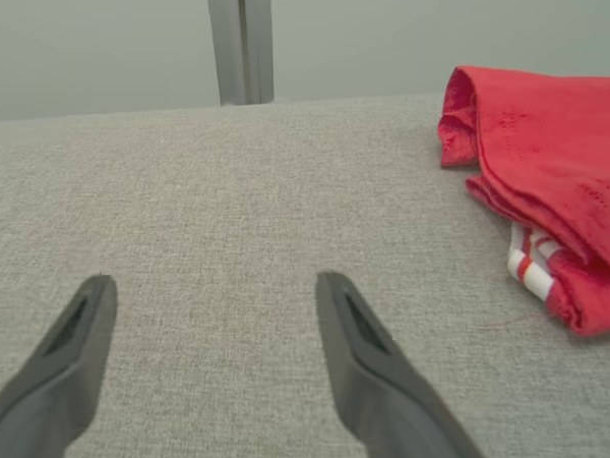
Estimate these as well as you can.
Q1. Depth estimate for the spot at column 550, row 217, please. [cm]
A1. 21 cm.

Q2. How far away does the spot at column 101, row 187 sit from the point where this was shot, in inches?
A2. 11 in.

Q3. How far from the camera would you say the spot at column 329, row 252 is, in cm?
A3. 24 cm.

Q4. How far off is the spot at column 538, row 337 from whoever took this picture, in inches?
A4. 8 in.

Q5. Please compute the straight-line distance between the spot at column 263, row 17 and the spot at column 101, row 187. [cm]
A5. 44 cm.

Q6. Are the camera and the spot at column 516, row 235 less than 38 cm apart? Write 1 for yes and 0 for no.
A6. 1

